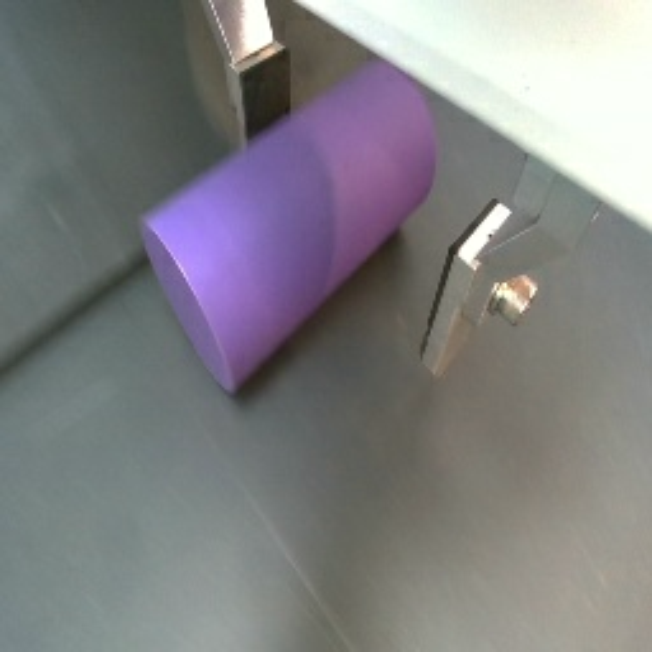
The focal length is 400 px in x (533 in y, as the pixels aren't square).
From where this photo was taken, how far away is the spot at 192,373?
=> approx. 14.9 cm
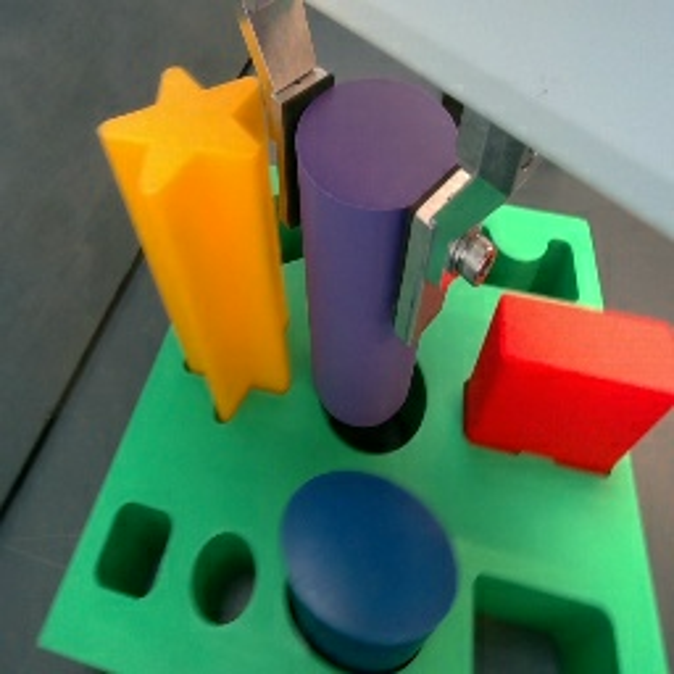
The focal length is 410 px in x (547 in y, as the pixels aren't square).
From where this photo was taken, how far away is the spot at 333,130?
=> approx. 13.2 cm
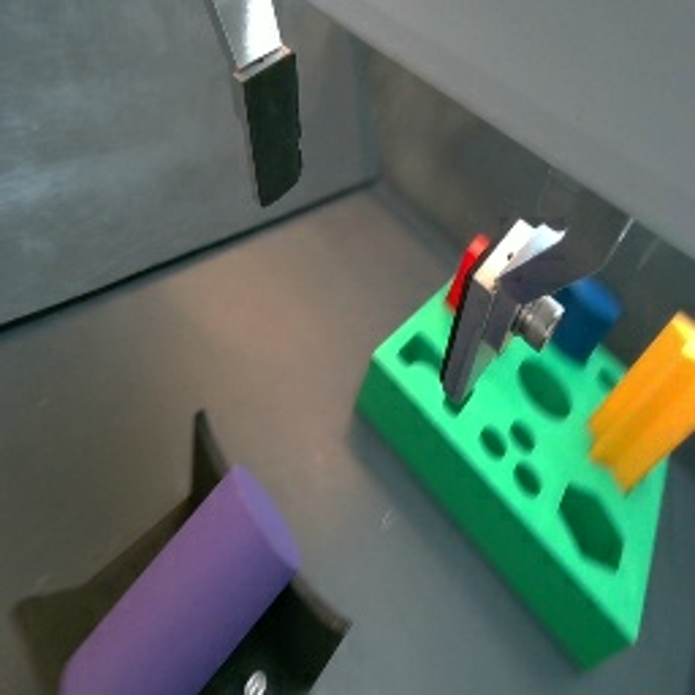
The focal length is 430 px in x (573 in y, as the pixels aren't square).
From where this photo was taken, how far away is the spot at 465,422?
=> approx. 33.3 cm
